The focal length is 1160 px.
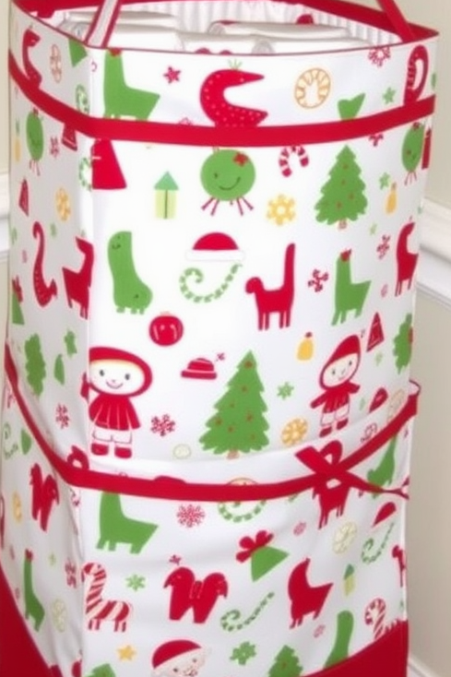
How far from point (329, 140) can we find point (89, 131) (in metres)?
0.22

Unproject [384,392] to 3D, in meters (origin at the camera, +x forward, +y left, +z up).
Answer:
(1.24, -0.17, -0.06)

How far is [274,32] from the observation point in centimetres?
117

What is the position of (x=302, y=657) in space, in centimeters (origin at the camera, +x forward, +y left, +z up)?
(128, -8, -34)

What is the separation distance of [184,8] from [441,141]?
1.08 ft

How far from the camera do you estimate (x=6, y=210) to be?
4.52 ft

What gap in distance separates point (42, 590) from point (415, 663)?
0.51 m

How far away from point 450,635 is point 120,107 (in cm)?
81

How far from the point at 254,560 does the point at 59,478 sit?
0.21 metres

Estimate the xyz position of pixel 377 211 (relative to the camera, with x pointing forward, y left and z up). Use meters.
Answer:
(1.12, -0.15, 0.12)

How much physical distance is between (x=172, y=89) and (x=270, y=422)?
0.35 metres

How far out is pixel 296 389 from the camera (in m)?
1.14

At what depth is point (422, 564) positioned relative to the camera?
146cm

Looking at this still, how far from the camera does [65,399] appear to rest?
1.16 metres

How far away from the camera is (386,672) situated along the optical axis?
4.51ft

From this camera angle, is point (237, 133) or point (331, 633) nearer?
point (237, 133)

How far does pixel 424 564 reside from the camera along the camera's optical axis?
1.46 metres

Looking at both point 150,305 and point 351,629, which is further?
point 351,629

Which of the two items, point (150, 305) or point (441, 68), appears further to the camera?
point (441, 68)

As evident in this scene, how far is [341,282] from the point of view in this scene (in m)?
1.12

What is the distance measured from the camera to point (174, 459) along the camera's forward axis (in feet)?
3.70
